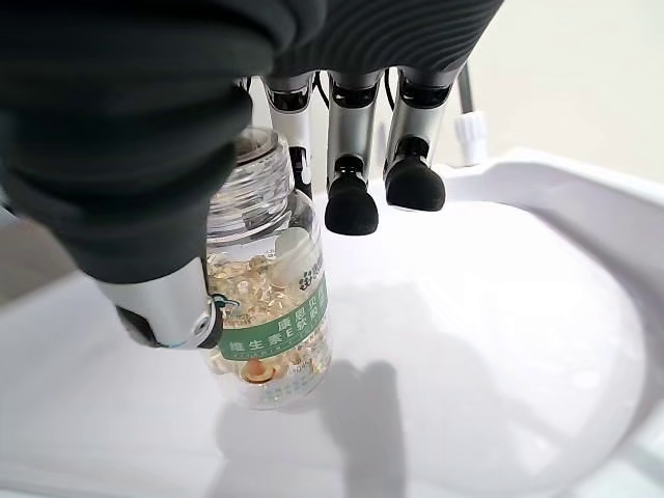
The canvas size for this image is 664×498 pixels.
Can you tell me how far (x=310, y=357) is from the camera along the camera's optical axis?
12.8 cm

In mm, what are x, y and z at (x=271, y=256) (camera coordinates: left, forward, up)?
(17, 100, -2)

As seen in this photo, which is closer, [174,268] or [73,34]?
[73,34]

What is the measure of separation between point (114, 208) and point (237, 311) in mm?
63

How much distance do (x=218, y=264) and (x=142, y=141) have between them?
0.057 m

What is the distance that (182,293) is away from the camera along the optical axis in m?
0.063

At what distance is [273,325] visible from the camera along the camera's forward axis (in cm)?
10.9

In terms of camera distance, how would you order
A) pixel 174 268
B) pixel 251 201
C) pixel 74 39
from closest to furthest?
pixel 74 39 < pixel 174 268 < pixel 251 201

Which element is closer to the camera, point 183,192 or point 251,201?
point 183,192

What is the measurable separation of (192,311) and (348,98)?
88 mm

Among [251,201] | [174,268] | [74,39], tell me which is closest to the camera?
[74,39]

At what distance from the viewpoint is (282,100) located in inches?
4.39

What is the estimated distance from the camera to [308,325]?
0.119 metres

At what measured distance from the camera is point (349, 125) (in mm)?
120

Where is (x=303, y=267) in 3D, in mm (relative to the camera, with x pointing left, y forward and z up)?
(8, 108, -5)

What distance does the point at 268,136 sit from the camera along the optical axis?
0.328 ft

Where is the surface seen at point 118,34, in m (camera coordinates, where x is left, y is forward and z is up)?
(0.023, 0.035, 0.024)

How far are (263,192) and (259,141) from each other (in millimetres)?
17

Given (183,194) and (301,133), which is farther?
(301,133)

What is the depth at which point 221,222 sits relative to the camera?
0.296 feet

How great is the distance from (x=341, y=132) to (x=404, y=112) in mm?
24

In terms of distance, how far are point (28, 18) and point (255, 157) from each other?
0.058 metres

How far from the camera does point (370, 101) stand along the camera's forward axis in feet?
0.378
